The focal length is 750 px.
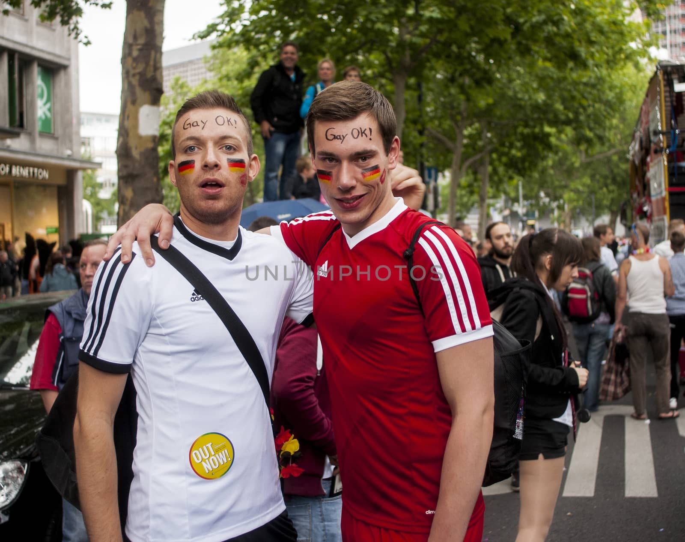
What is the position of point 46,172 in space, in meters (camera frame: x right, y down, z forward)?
(-10.36, -3.46, 26.22)

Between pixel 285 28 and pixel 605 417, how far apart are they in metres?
9.55

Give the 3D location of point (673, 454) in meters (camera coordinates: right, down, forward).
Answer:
(3.06, 1.69, 6.91)

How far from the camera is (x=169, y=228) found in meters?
2.31

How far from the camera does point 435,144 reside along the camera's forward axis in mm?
32875

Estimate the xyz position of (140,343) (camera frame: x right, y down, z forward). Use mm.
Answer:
(-588, 211, 2174)

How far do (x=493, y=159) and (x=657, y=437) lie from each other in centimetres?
2456

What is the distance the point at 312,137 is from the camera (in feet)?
7.58

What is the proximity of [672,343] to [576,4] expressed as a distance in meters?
8.21

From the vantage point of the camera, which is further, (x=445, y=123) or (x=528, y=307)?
(x=445, y=123)

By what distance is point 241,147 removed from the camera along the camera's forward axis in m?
2.45

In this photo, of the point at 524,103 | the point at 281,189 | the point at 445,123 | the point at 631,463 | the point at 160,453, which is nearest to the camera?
the point at 160,453

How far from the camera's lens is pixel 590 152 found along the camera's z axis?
2572 centimetres

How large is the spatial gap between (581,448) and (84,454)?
617 centimetres

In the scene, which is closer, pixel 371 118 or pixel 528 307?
pixel 371 118

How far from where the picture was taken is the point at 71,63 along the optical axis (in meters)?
27.3

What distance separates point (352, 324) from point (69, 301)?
2655mm

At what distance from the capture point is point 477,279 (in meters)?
2.05

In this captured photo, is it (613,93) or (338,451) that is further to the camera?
(613,93)

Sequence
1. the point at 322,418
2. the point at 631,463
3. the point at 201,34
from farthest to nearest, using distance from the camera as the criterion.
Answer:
the point at 201,34, the point at 631,463, the point at 322,418

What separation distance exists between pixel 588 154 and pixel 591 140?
470 centimetres

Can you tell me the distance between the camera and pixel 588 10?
1470 centimetres

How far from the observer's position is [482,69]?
51.5 ft
